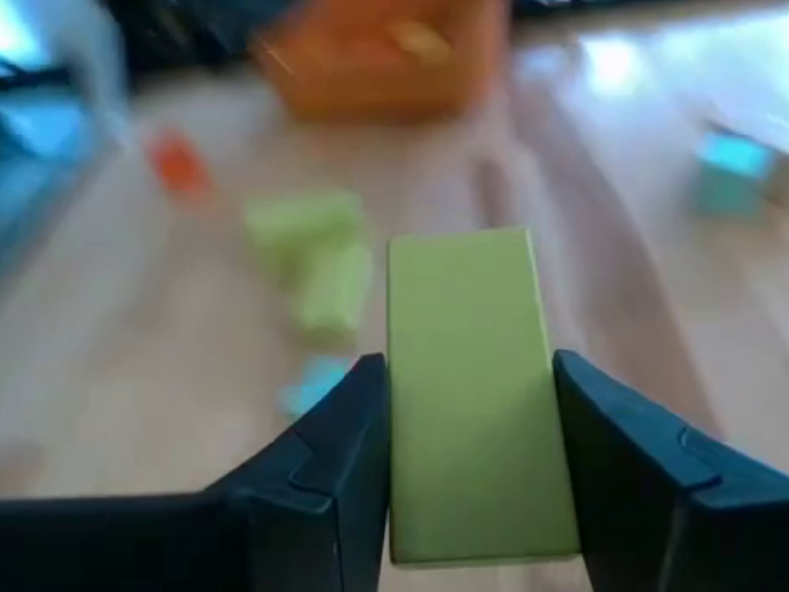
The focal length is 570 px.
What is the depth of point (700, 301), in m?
0.274
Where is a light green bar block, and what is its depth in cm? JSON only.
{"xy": [480, 493], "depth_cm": 8.7}
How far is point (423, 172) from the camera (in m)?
0.387
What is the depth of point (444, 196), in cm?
36.4
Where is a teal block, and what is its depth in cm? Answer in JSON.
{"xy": [737, 159], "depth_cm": 29.9}
